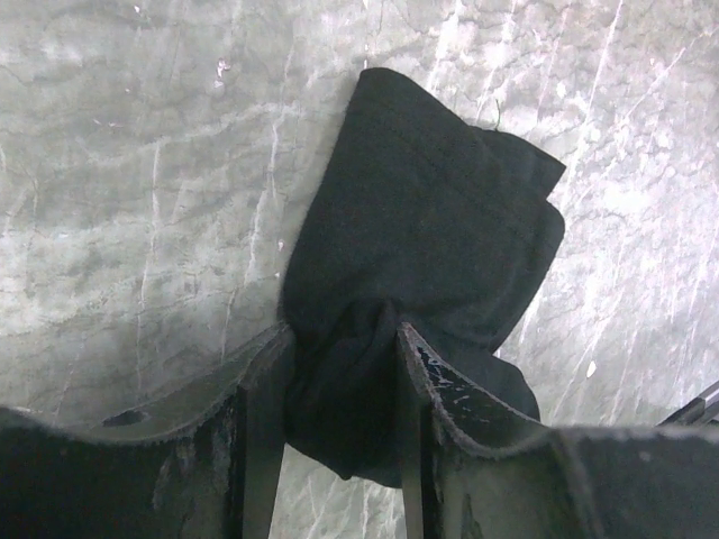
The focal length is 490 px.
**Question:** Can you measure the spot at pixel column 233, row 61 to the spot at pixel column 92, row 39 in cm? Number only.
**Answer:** 3.4

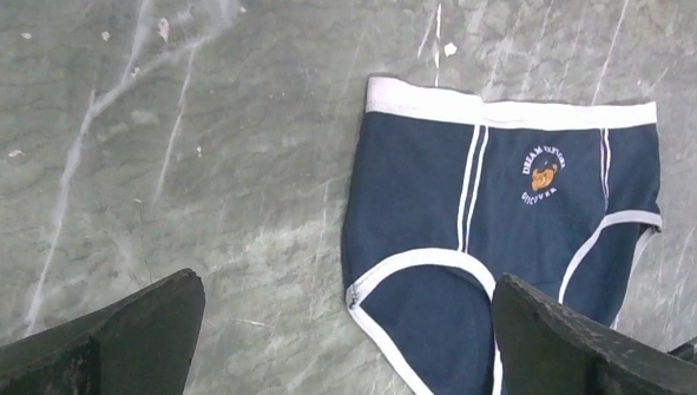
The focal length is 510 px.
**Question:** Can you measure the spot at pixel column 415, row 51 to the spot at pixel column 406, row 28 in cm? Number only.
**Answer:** 1.2

